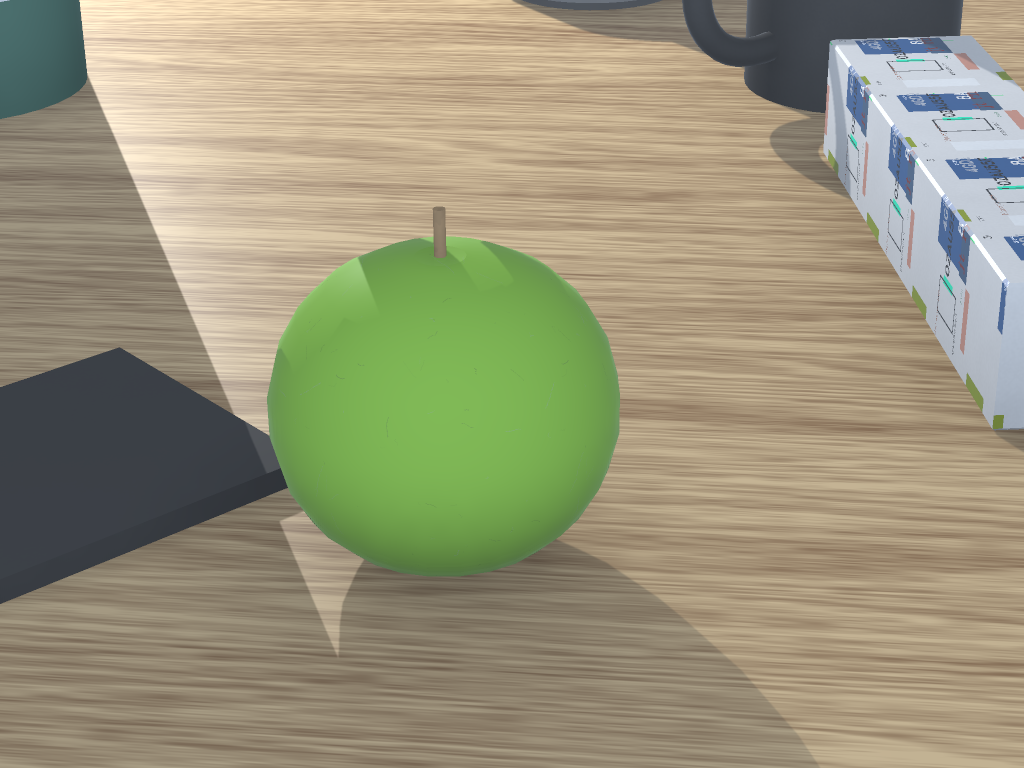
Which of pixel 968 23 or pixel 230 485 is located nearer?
pixel 230 485

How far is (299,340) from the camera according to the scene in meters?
0.411

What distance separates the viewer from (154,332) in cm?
54.5

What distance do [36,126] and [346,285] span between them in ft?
1.039

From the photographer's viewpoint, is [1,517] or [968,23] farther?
[968,23]

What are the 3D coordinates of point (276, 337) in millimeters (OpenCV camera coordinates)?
(-62, -12, 541)

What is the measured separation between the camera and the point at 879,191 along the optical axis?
1.934 ft

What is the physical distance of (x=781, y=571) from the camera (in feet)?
1.423

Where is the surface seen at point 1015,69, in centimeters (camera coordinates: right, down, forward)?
(18.1, -11.3, 74.0)

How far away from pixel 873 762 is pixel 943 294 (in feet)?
0.602

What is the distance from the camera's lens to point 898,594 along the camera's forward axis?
0.425 metres

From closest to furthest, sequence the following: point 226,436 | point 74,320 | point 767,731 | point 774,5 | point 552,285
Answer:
1. point 767,731
2. point 552,285
3. point 226,436
4. point 74,320
5. point 774,5

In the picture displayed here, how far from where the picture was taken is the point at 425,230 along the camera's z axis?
60.7cm

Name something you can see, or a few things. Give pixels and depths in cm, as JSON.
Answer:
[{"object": "box", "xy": [941, 193], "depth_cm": 52.6}]

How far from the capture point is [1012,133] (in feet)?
1.853

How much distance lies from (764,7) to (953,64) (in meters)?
0.098

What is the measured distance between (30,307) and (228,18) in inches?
10.92

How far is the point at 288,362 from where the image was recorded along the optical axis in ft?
1.352
